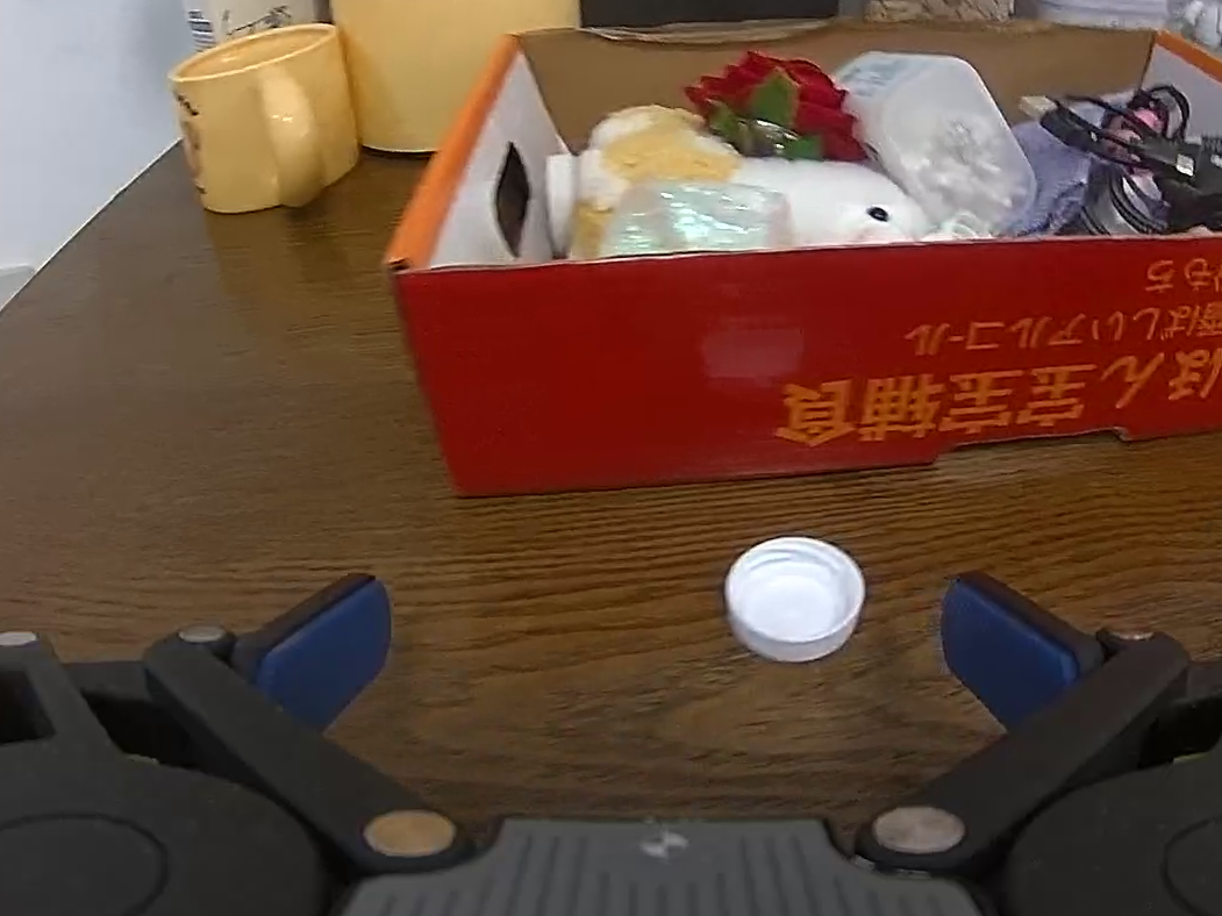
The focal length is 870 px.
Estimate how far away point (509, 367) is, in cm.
20.3
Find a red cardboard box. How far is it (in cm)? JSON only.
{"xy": [906, 356], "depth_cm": 20.5}
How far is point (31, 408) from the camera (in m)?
0.282
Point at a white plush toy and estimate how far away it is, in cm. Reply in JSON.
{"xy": [849, 201], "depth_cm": 26.6}
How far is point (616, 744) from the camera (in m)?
0.170
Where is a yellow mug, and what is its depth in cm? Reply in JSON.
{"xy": [266, 129], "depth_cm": 36.0}
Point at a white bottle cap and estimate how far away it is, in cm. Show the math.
Position in the image: (795, 599)
Edges: (723, 600), (864, 600)
Span in pixels = 864 - 723 = 141 px
Actual span ≈ 3.1 cm
Depth = focal length × actual span / span in pixels = 870 × 3.1 / 141 = 19.1 cm
